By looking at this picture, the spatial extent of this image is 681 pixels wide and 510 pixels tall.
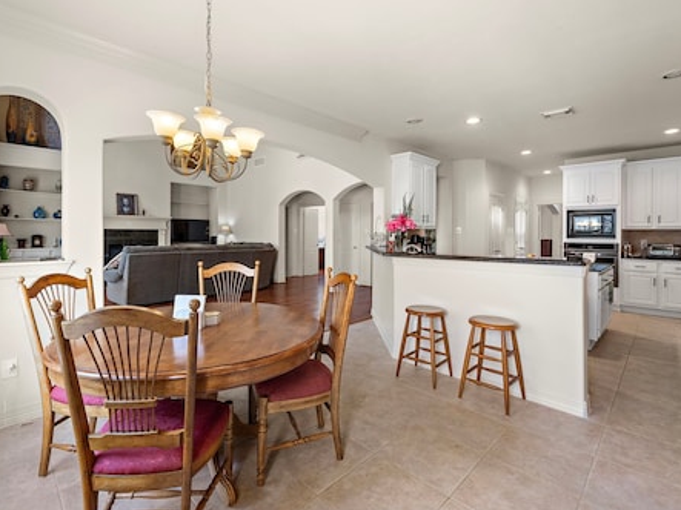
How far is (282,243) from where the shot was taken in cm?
869

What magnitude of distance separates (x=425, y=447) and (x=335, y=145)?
3.44 meters

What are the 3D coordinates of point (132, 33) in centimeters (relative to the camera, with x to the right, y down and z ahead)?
(-140, -150, 233)

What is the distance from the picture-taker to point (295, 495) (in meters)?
1.76

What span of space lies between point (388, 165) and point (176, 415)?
4473 millimetres

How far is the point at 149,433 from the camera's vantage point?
4.11 feet

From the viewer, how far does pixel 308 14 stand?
2190mm

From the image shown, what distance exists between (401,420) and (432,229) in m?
4.15

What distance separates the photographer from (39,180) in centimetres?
704

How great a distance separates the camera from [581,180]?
6063mm

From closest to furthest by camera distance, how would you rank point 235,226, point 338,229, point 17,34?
point 17,34 → point 338,229 → point 235,226

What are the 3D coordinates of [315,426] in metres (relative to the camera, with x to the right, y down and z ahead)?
(-0.16, 1.08, 2.37)

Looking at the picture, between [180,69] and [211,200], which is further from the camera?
[211,200]

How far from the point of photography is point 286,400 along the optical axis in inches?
71.9

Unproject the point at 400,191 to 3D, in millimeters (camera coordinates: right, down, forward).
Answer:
(858, -946, 5275)

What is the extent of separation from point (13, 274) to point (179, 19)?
1922mm

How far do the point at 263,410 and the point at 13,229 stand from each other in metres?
7.81

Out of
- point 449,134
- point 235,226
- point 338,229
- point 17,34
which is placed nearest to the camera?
point 17,34

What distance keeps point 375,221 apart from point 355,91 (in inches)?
93.0

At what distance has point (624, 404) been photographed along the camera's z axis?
9.02 feet

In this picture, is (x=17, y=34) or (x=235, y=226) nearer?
(x=17, y=34)

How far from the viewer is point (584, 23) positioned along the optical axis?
7.63 ft

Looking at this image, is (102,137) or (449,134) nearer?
(102,137)
